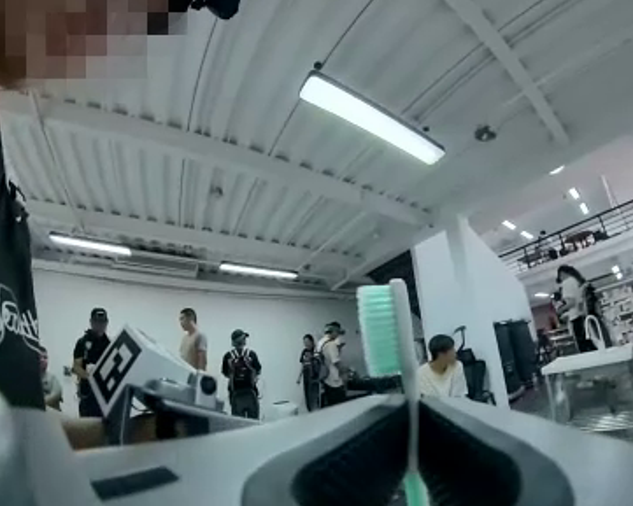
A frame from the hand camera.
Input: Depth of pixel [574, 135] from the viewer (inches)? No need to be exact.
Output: Around 59 inches
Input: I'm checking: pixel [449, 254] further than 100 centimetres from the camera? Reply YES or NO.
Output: YES
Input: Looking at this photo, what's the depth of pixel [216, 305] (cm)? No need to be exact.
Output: Around 435 centimetres
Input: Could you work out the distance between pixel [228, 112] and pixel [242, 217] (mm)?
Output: Around 1496 millimetres
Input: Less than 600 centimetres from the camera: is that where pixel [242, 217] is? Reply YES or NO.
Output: YES
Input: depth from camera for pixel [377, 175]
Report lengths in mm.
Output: Around 2512 millimetres
